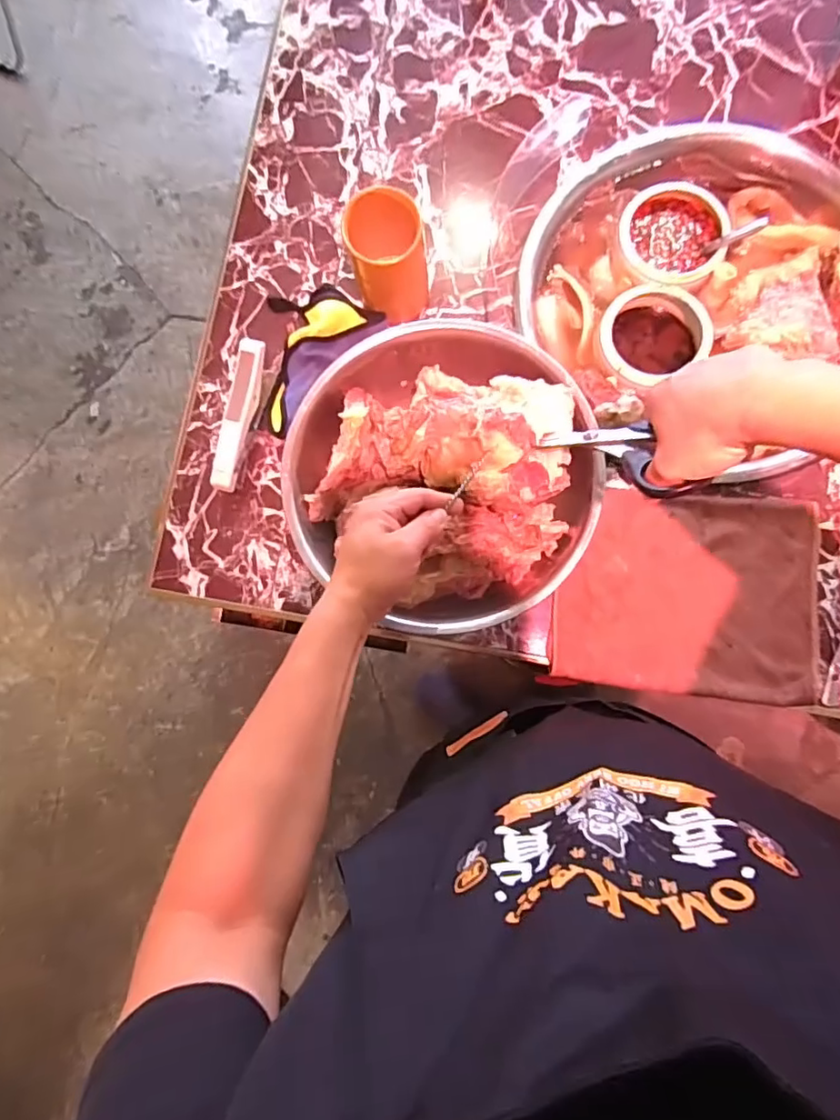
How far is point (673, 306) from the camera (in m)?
0.641
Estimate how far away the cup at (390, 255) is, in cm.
64.3
